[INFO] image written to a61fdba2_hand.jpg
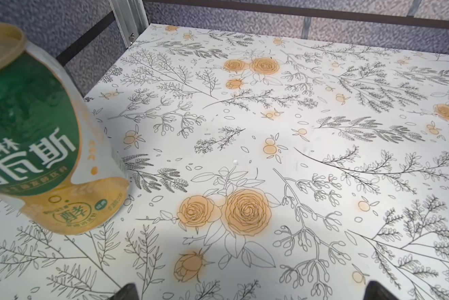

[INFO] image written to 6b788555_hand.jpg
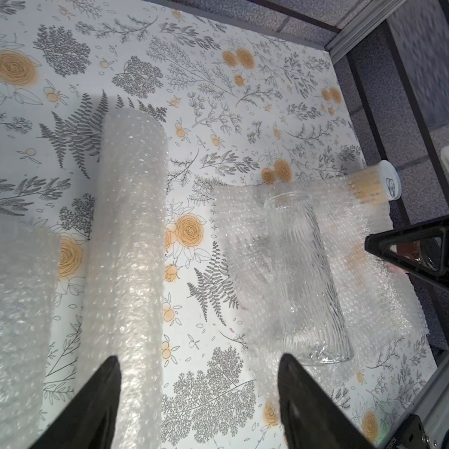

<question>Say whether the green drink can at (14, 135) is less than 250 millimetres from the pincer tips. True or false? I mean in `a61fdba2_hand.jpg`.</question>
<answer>true</answer>
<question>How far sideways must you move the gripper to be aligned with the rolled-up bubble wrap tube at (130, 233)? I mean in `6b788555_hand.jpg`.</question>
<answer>My estimate is 58 millimetres to the left.</answer>
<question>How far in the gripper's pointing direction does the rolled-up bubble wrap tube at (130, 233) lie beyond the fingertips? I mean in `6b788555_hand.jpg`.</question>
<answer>That'd be 132 millimetres.</answer>
